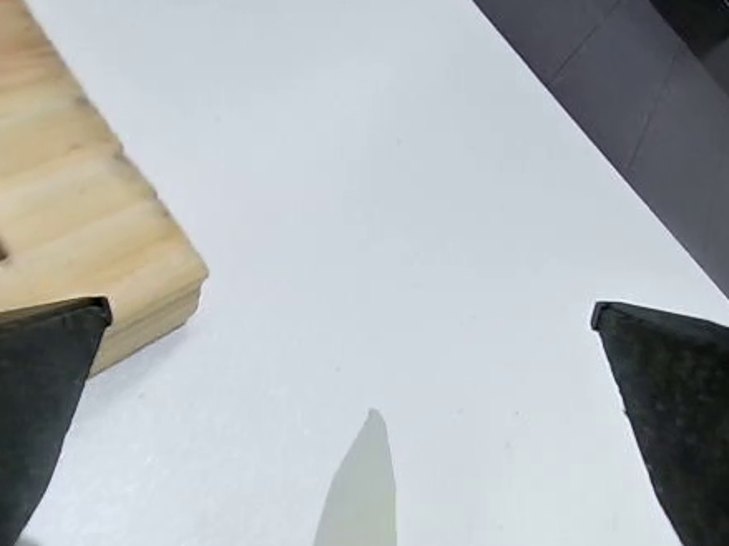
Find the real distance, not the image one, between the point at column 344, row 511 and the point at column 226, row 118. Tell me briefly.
Somewhere around 12 centimeters.

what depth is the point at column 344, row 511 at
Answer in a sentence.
Its depth is about 13 centimeters.

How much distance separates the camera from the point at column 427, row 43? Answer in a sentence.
I'd estimate 24 centimeters.

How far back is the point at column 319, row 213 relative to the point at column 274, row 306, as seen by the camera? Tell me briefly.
About 2 centimeters further away.

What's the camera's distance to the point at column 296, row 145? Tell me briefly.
About 17 centimeters from the camera.

